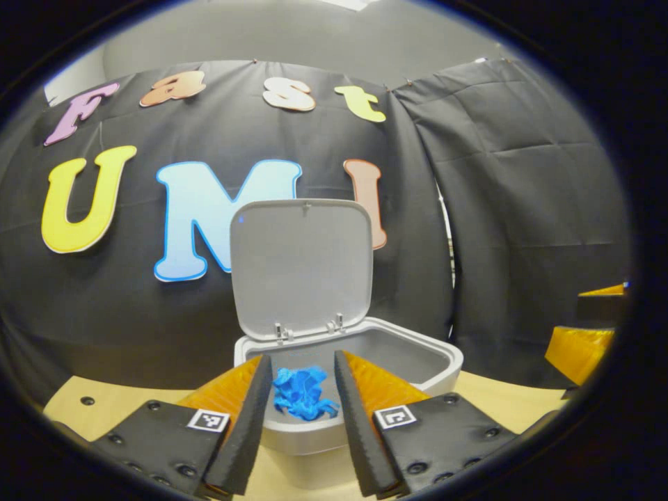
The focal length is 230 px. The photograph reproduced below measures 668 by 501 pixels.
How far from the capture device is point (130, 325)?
357 mm

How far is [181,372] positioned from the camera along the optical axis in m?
0.416

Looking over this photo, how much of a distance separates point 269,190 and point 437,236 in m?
0.720

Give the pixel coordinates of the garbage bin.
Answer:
[437, 367]

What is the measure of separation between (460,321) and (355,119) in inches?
41.48

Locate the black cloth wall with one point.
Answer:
(522, 195)

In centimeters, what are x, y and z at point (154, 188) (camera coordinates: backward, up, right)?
(-41.2, 19.2, -45.1)

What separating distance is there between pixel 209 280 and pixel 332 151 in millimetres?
609

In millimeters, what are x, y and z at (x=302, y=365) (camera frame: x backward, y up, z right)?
(-295, -199, -42)

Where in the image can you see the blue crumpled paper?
(303, 394)

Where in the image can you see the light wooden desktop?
(501,407)

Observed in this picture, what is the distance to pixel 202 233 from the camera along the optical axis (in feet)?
1.529

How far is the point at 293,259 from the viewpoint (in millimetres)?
313

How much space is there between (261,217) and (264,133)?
476mm

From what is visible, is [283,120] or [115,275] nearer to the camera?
[115,275]

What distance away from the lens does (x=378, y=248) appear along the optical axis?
0.775 m

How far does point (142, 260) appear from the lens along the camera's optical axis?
1.289 ft

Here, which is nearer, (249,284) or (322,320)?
(249,284)

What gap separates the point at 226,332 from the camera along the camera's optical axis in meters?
0.490

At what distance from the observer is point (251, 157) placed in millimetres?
559

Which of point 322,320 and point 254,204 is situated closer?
point 254,204
